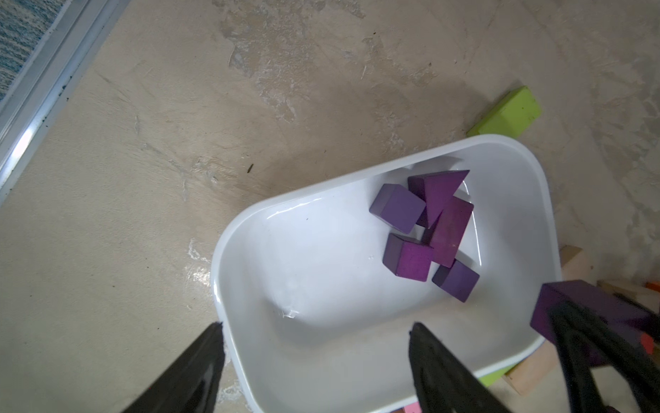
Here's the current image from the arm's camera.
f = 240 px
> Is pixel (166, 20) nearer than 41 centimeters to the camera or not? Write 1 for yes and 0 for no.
1
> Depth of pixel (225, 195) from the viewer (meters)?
0.208 meters
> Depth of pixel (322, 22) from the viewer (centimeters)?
20.3 centimeters
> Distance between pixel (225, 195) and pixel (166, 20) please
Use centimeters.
14.4 centimeters
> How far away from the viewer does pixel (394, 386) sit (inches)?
7.4 inches
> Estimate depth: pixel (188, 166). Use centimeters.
20.1 centimeters
